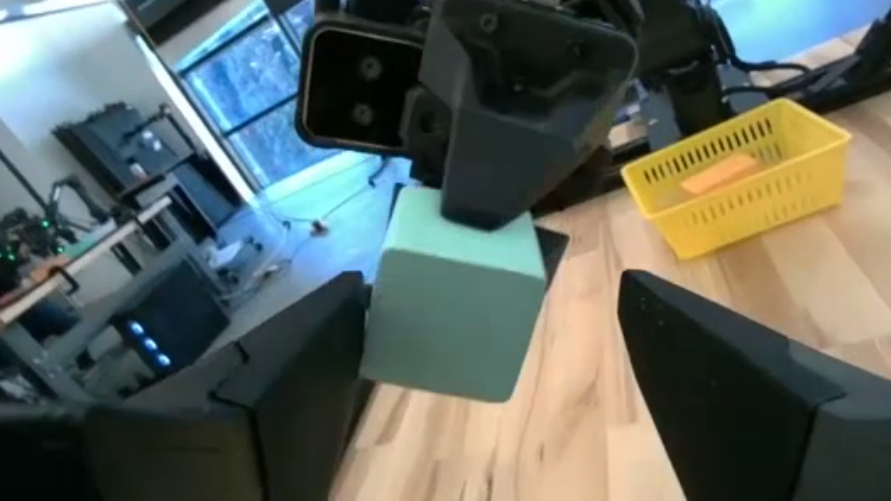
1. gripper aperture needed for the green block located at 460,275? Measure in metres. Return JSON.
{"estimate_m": 0.029}
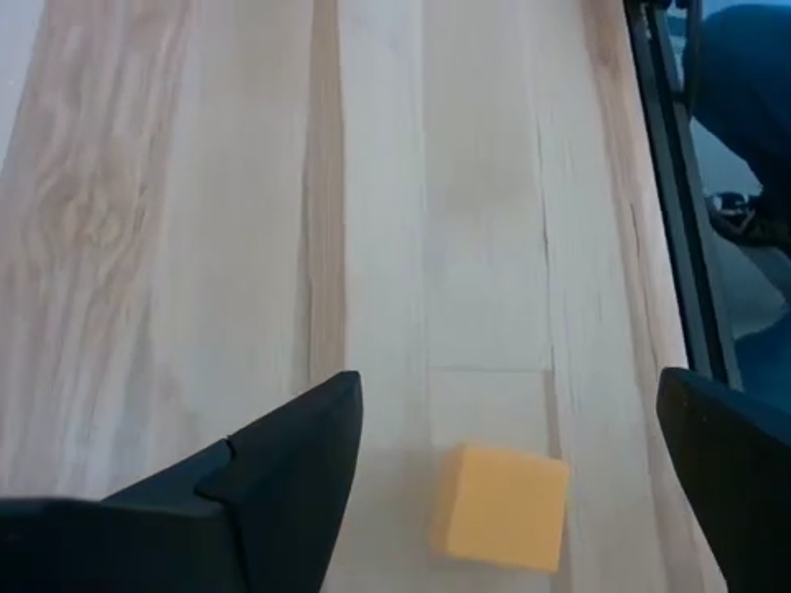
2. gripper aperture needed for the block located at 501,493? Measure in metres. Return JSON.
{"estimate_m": 0.034}
